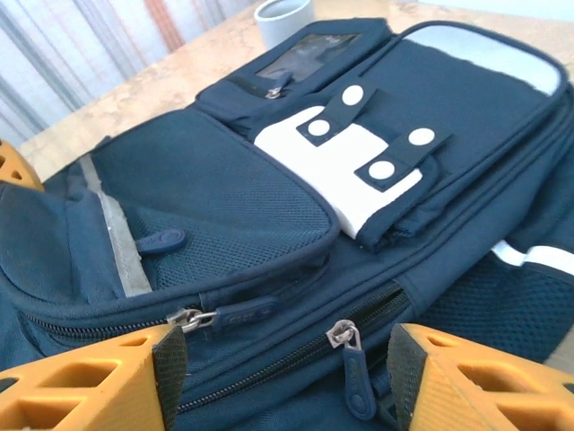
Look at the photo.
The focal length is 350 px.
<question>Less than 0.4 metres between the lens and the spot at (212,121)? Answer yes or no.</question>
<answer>yes</answer>
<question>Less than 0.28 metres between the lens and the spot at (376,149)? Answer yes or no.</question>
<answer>yes</answer>
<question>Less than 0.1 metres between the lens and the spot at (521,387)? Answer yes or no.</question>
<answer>yes</answer>
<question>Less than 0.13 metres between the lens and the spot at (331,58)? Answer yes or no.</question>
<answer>no</answer>
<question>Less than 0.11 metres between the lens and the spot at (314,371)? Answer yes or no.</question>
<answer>no</answer>
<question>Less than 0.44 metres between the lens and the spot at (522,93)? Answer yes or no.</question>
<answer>yes</answer>
